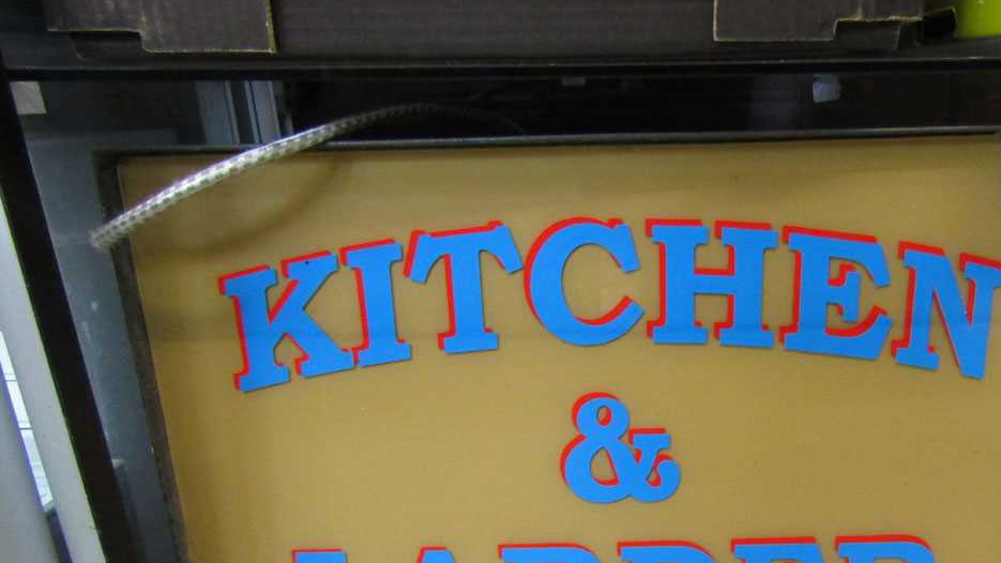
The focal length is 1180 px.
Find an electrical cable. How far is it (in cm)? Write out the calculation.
Location: (262, 156)
Opposite edges: (89, 233), (505, 118)
Apparent span = √((505 − 89)² + (233 − 118)²) = 432 px
True span ≈ 26.2 cm
Distance from the camera = focal length × true span ÷ apparent span = 1180 × 26.2 ÷ 432 = 71.6 cm
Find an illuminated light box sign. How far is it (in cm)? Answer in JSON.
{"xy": [611, 415], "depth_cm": 81.8}
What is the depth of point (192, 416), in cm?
81.1
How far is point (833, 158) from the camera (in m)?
0.765
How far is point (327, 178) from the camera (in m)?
0.757
